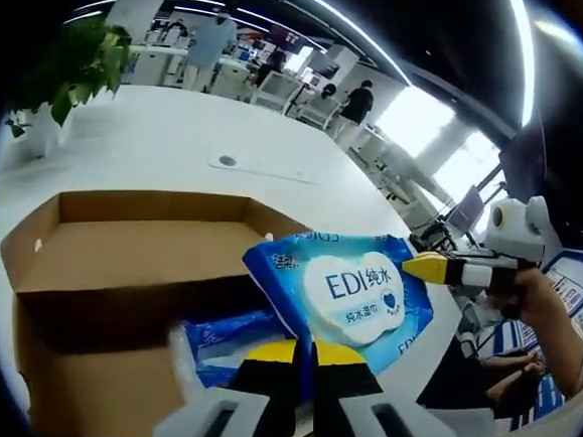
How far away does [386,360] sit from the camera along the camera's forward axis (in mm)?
117

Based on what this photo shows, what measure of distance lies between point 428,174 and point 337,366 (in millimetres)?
4578

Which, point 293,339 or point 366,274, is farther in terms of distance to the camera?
point 366,274

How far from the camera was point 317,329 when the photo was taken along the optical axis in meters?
0.113

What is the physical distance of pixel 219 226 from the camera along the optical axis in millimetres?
279

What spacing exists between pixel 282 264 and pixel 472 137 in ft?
15.606

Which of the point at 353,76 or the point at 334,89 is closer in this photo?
the point at 334,89

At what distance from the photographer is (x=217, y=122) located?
23.22 inches

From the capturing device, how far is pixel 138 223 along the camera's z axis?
22.0 centimetres

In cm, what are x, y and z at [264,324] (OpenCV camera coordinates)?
(-2.7, 9.7, 17.7)

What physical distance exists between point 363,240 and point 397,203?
2838mm

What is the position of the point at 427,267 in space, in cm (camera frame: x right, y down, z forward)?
(13.2, 4.5, 17.1)

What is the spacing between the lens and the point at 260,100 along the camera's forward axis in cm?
221.0

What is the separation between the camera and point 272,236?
26.5 centimetres

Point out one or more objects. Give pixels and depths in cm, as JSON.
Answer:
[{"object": "blue wipes pack", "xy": [342, 297], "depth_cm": 13.2}]

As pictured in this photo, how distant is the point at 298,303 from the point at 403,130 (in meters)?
5.038

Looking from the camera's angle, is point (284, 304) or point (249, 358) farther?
point (284, 304)

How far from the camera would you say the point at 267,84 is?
2.054m
